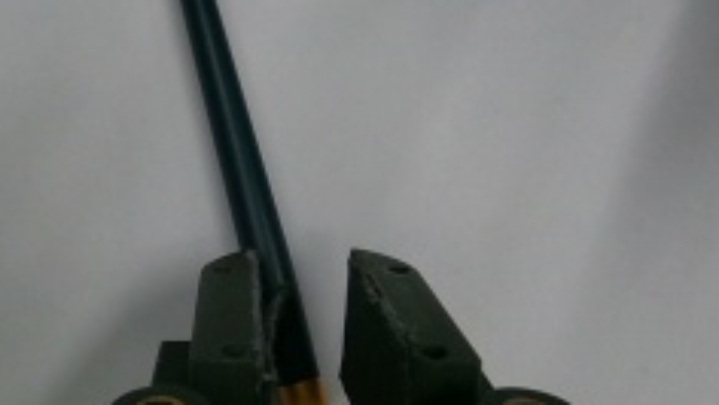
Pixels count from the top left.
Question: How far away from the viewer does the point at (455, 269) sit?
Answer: Around 123 mm.

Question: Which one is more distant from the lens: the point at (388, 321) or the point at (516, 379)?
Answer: The point at (516, 379).

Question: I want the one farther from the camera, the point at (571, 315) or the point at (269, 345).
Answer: The point at (571, 315).

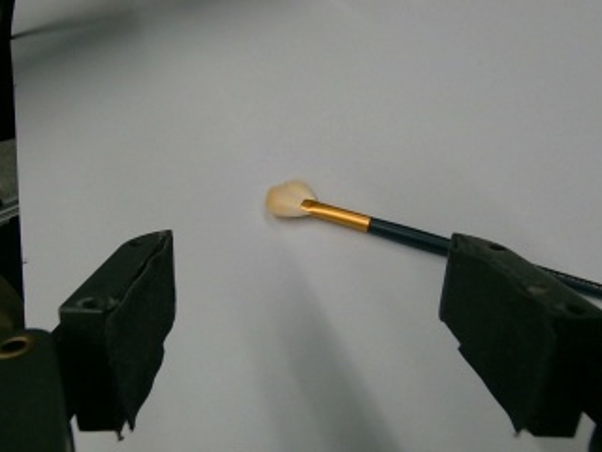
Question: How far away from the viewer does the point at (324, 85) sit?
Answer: Around 267 mm.

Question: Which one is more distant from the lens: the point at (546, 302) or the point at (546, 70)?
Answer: The point at (546, 70).

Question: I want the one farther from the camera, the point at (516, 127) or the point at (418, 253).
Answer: The point at (516, 127).

